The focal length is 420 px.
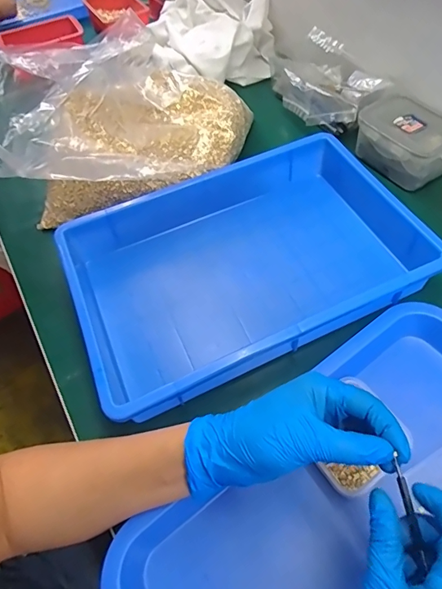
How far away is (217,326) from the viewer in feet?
1.534

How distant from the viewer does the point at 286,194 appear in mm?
561

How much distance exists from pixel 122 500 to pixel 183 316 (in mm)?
195

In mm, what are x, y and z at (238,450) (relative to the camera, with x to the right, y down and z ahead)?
(12, 103, 288)

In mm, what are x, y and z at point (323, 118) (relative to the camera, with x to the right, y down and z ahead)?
(146, -251, 586)

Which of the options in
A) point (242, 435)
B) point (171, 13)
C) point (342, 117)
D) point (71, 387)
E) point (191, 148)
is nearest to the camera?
point (242, 435)

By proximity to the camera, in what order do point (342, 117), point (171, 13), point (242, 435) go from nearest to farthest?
point (242, 435)
point (342, 117)
point (171, 13)

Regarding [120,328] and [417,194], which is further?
[417,194]

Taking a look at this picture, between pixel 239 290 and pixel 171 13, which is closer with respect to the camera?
pixel 239 290

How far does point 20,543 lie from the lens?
35.5 cm

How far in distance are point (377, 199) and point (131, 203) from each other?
29.2 centimetres

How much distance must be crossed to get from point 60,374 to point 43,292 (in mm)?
121

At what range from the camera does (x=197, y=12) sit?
29.31 inches

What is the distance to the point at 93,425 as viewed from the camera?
428 millimetres

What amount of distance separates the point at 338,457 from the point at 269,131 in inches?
23.36

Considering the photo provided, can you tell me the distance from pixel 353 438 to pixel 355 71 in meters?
0.567

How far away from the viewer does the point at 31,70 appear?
1.767 feet

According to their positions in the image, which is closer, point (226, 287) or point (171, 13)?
point (226, 287)

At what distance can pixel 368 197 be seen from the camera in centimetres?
50.5

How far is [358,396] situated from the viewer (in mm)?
287

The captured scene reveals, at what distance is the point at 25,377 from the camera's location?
1348 millimetres

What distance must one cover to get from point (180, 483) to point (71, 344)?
0.741 feet

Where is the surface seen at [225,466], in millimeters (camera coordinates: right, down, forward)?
(4, 116, 294)
